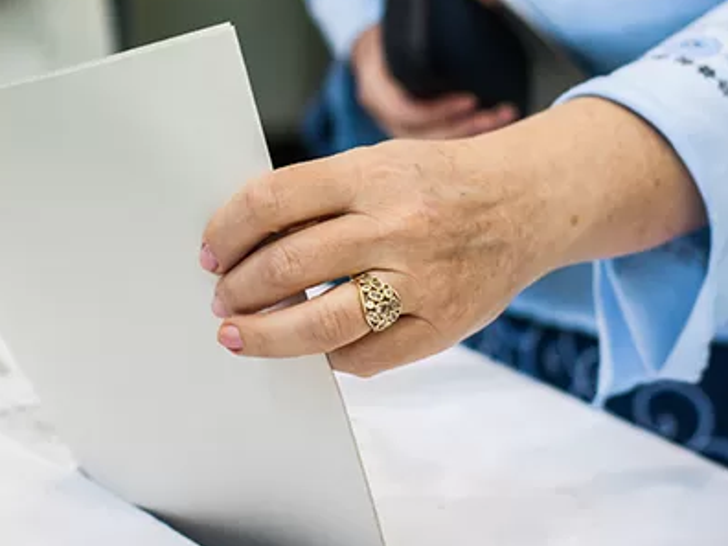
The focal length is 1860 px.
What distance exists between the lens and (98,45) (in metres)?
1.94

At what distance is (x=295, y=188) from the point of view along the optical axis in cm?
65

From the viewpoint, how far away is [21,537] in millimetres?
752

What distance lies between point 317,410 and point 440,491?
17 cm

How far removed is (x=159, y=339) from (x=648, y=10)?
439 mm

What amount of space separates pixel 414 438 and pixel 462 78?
0.28 metres

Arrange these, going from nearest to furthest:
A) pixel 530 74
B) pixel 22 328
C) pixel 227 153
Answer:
1. pixel 227 153
2. pixel 22 328
3. pixel 530 74

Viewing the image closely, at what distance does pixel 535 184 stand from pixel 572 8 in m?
0.35

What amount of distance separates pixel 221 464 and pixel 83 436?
9 centimetres

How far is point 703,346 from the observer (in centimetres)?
86

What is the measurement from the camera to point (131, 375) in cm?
73

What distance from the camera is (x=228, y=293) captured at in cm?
65

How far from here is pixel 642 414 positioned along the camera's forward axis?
116cm

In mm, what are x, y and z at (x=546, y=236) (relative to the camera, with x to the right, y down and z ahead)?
(72, -15, 742)

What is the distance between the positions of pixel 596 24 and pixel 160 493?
1.41 ft

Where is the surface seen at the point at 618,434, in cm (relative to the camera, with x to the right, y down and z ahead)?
(12, 8, 90)

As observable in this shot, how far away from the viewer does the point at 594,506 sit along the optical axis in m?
0.81

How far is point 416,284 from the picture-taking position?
26.6 inches

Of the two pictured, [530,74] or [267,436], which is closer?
[267,436]

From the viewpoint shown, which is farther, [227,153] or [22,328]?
[22,328]

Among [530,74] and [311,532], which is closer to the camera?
[311,532]

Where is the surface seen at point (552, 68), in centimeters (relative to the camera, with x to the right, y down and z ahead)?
(11, -12, 110)

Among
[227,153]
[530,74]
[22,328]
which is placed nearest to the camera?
[227,153]
